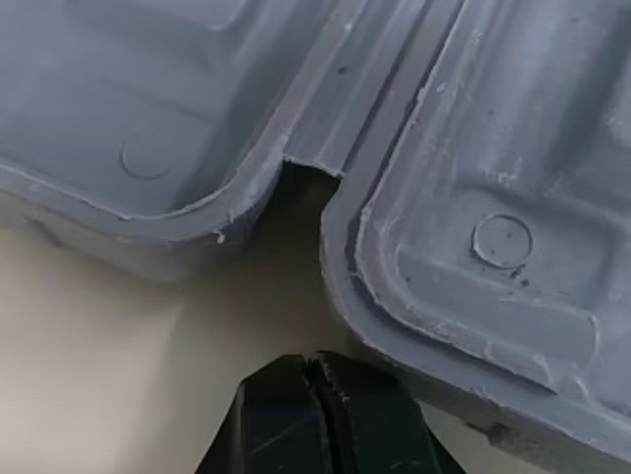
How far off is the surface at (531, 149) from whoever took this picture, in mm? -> 102 mm
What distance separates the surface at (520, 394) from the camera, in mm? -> 80 mm
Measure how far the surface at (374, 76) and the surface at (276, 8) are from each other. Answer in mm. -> 27 mm
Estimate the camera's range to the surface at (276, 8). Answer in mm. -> 117 mm
